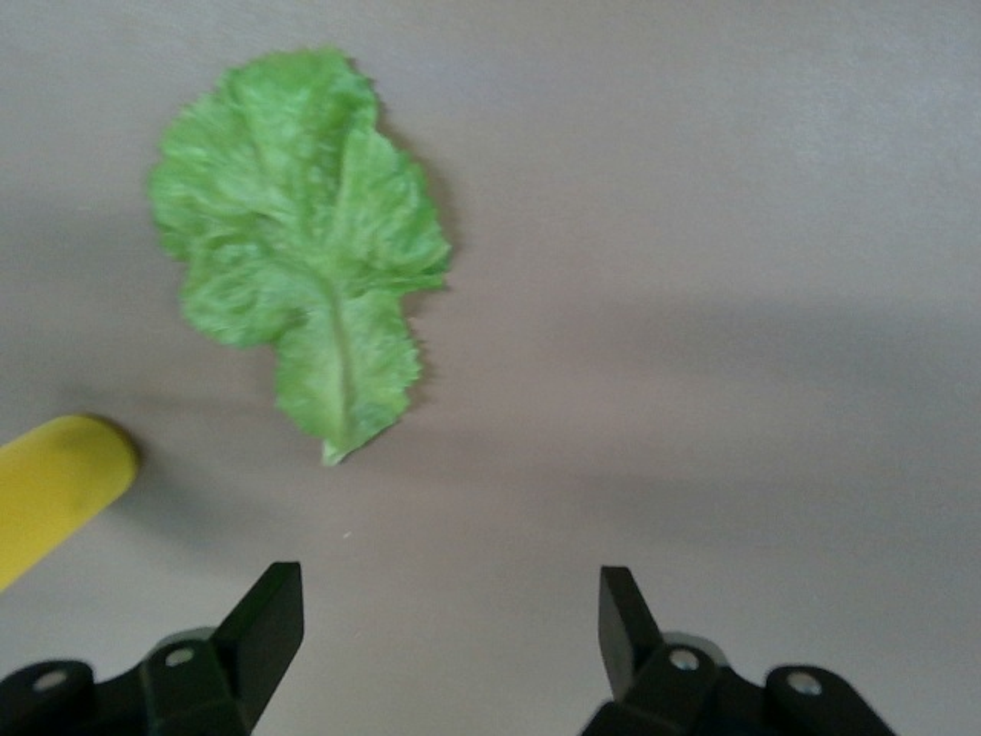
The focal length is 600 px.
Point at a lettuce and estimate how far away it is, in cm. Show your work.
Location: (298, 218)
Edges: (211, 92), (404, 411)
Size in the image = √((404 - 211)² + (411 - 92)²) = 373 px
Actual size ≈ 15.2 cm
Depth = focal length × actual size / size in the image = 600 × 15.2 / 373 = 24.5 cm
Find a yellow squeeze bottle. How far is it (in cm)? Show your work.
Location: (66, 468)
Edges: (7, 443), (78, 530)
Size in the image = √((78 - 7)² + (530 - 443)²) = 112 px
Actual size ≈ 4.7 cm
Depth = focal length × actual size / size in the image = 600 × 4.7 / 112 = 25.2 cm
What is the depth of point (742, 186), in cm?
23.9
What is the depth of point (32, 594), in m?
0.324
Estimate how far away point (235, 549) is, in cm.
30.8
